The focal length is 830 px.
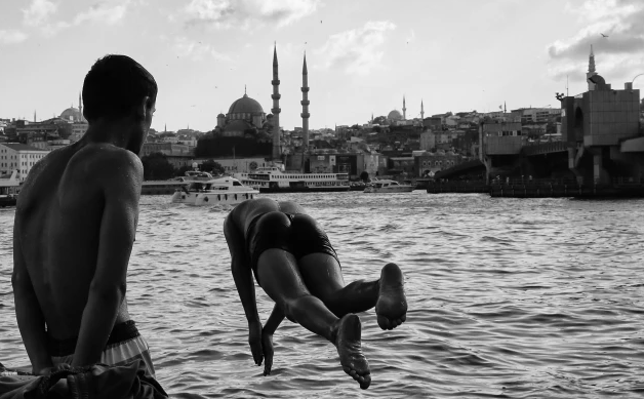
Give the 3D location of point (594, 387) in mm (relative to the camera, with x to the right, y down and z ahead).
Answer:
(1800, 1241, 5548)

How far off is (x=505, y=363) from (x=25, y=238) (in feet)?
14.5

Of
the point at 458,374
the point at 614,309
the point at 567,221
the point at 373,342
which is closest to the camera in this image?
the point at 458,374

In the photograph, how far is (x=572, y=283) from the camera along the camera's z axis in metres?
11.3

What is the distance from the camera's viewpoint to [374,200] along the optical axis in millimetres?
65238

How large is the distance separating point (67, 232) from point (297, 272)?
0.75 metres

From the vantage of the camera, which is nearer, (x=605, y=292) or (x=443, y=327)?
(x=443, y=327)

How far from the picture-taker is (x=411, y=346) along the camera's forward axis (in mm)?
7088

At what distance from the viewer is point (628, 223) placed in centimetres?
2725

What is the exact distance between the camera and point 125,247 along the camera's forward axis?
2.55 meters

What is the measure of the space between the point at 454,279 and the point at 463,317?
11.7 feet

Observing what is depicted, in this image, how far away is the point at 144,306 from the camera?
981 centimetres

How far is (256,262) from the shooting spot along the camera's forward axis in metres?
2.80

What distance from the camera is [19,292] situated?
9.31 ft

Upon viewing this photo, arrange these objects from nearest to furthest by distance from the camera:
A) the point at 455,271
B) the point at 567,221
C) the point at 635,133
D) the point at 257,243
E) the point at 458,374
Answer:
the point at 257,243
the point at 458,374
the point at 455,271
the point at 567,221
the point at 635,133

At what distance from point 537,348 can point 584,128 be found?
58083mm

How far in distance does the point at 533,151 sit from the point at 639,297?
236 ft

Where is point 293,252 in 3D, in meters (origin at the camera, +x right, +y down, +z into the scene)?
(-0.10, 0.18, 2.81)

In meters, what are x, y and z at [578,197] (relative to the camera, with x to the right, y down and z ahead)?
(17.72, -0.14, 57.72)

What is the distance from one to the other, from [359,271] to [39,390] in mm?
10798

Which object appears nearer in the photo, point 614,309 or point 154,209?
point 614,309

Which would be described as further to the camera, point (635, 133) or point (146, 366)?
point (635, 133)

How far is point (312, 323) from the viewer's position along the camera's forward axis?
2.49 m
